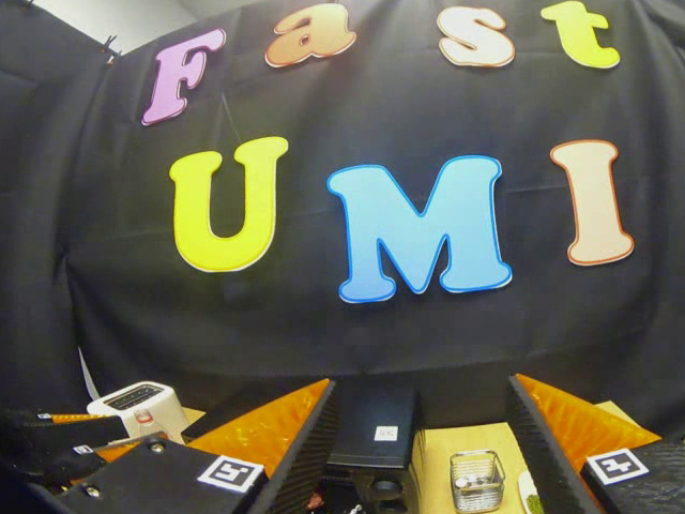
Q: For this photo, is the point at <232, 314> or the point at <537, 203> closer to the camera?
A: point at <537, 203>
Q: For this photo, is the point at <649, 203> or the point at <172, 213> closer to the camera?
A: point at <649, 203>
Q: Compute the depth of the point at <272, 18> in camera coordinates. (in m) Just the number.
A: 0.695
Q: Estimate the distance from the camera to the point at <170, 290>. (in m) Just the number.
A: 0.738
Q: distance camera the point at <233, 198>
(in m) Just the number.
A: 0.717
